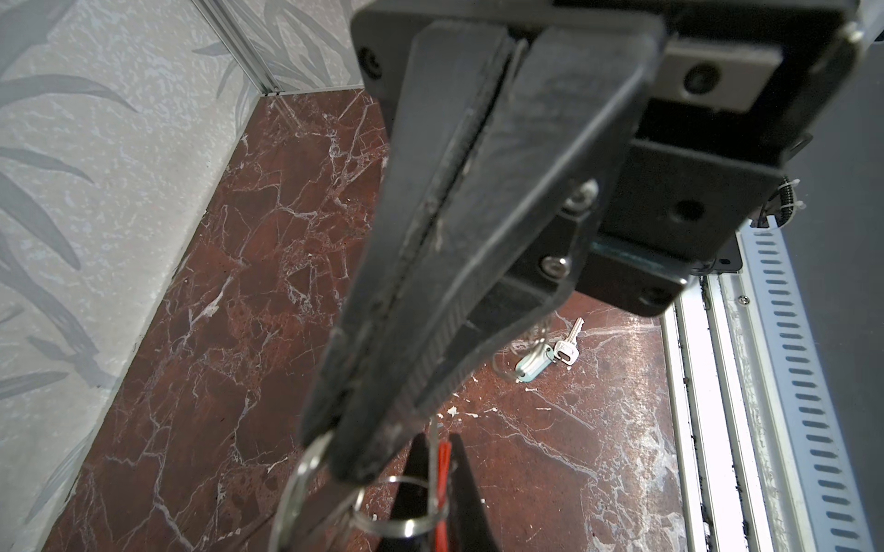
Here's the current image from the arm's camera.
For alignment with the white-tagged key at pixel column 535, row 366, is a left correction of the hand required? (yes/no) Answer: no
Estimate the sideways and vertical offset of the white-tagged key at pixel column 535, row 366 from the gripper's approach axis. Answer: 11.0 centimetres to the right, 15.4 centimetres down
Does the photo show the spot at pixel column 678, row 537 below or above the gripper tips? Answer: below
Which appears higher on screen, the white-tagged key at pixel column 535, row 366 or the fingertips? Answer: the white-tagged key at pixel column 535, row 366
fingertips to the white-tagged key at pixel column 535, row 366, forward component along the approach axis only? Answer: 20.5 centimetres
